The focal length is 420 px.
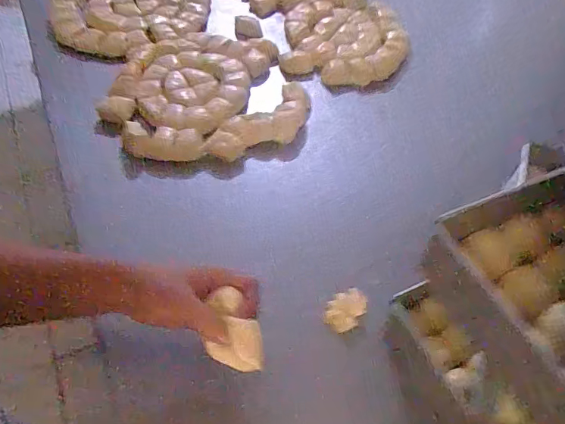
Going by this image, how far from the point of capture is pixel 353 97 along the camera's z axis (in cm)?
74.5

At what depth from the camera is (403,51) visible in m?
0.801

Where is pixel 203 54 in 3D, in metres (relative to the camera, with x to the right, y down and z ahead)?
(-0.144, -0.286, 0.770)

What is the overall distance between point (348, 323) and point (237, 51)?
1.750 ft

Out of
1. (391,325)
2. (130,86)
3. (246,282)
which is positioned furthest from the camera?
(130,86)

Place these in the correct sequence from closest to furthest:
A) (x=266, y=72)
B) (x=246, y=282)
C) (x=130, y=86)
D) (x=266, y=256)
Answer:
(x=246, y=282)
(x=266, y=256)
(x=130, y=86)
(x=266, y=72)

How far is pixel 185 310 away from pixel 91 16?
760 millimetres

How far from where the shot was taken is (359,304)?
475 millimetres

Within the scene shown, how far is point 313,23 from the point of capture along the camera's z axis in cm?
87.9

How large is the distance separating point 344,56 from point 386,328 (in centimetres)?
51.4

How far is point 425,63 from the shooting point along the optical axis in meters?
0.710

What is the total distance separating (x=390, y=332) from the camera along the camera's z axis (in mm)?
458

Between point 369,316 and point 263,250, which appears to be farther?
point 263,250

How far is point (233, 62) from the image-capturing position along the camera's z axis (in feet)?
2.490

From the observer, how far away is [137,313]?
39.6cm

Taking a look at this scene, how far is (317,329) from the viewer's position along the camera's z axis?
47.5 centimetres

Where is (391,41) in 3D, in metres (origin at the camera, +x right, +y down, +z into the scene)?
(0.209, -0.328, 0.813)

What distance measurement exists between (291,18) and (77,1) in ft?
1.544

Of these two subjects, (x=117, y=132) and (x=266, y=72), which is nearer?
(x=117, y=132)

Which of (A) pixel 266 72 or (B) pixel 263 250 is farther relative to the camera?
(A) pixel 266 72

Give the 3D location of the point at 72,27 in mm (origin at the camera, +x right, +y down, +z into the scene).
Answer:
(-429, -376, 862)

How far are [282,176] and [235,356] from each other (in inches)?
12.27

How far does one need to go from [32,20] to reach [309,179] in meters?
0.641
